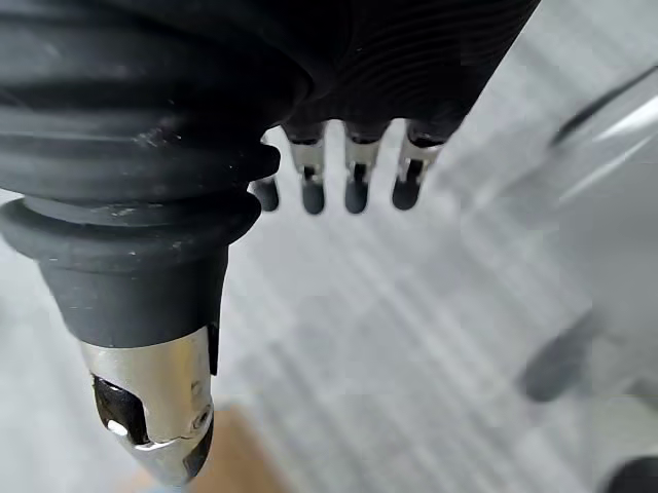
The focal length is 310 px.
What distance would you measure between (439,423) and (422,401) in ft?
0.17

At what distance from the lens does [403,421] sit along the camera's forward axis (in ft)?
2.07

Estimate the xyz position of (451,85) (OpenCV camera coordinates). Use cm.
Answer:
(4.1, -5.4, 9.6)

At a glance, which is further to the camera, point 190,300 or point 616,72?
point 616,72

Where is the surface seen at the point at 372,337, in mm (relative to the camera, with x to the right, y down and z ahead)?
(108, 162, 641)

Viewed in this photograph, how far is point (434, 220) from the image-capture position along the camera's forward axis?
573 mm

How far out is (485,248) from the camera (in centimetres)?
54.3

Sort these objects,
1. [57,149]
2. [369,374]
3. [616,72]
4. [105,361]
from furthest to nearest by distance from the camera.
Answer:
[369,374]
[616,72]
[105,361]
[57,149]

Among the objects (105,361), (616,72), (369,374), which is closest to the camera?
(105,361)

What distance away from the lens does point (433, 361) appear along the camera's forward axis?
597 mm

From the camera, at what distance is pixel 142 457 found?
0.08m

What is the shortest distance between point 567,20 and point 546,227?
0.32 meters

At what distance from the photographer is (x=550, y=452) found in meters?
0.53

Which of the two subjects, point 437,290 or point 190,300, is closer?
point 190,300

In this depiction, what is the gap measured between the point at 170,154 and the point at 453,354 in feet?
2.07

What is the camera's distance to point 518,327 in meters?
0.54

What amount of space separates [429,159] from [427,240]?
1.500 feet

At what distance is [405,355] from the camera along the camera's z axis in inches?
24.28

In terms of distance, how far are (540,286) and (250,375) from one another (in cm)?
65.7

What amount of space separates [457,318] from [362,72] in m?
0.56

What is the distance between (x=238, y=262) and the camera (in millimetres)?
768

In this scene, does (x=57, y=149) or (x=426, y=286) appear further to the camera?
(x=426, y=286)

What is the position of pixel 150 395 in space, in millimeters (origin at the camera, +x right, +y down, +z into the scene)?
(-37, 30, 68)
